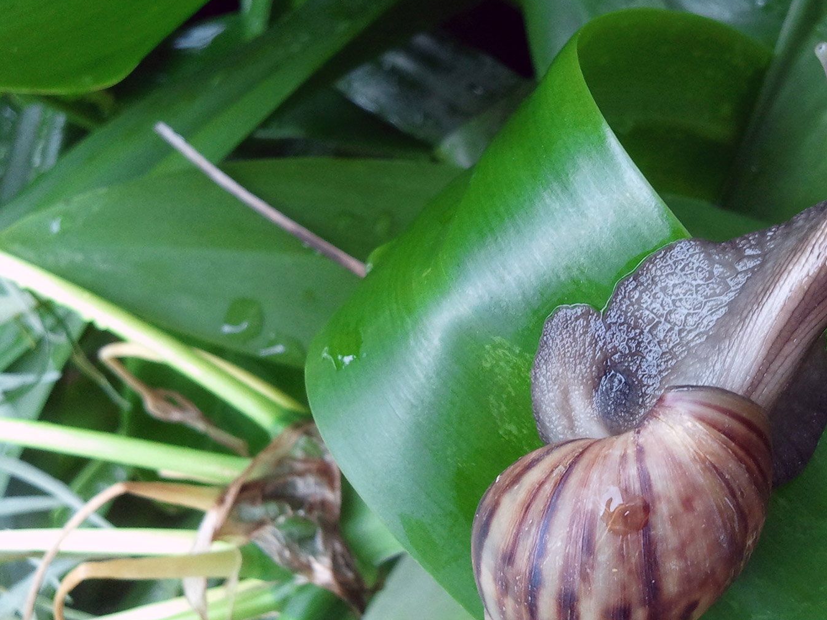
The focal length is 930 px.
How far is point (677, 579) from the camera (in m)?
0.120
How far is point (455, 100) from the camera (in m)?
0.231
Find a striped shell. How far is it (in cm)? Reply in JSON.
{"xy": [618, 536], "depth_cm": 12.1}
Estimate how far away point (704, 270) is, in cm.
13.9
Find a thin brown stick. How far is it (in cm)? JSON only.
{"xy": [258, 202], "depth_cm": 18.4}
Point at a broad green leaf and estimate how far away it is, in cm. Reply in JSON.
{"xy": [227, 244], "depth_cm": 17.9}
